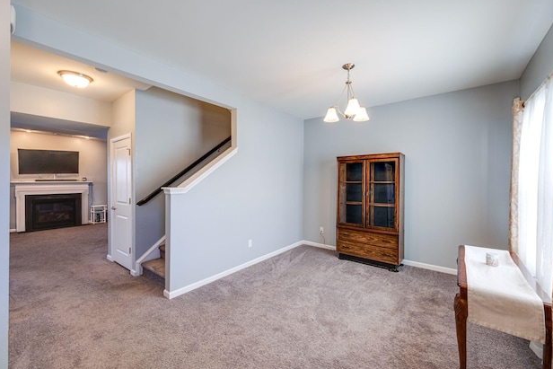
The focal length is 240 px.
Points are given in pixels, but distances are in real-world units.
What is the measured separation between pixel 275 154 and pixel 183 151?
1512mm

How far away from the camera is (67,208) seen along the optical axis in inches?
263

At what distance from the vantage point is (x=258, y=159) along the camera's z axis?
12.6ft

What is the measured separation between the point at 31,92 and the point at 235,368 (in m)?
4.41

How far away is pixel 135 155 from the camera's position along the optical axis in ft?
11.1

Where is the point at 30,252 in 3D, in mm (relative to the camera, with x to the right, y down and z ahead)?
(-4349, 1202, 4266)

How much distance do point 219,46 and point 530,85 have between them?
311cm

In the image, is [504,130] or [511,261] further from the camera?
[504,130]

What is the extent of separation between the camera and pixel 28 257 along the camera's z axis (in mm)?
4025

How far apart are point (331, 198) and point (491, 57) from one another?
286cm

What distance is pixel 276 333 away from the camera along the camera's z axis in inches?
82.3

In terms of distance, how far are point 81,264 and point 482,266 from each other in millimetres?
4948

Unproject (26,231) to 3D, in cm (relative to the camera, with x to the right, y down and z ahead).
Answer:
(-612, 114, 591)

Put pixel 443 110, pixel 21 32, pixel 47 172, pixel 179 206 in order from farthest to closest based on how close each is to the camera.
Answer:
pixel 47 172
pixel 443 110
pixel 179 206
pixel 21 32

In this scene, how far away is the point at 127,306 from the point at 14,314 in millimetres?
987

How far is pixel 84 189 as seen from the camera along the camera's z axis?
6.98 meters

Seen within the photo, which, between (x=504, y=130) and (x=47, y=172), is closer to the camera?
(x=504, y=130)

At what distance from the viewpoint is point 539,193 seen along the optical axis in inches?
74.8

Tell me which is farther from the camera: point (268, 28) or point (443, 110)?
point (443, 110)

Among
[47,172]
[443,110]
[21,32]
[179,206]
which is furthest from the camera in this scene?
[47,172]

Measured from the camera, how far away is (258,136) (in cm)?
383

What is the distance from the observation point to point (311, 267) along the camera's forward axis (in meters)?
3.66

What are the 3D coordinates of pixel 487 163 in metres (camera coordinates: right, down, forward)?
(2.73, -0.27, 3.16)
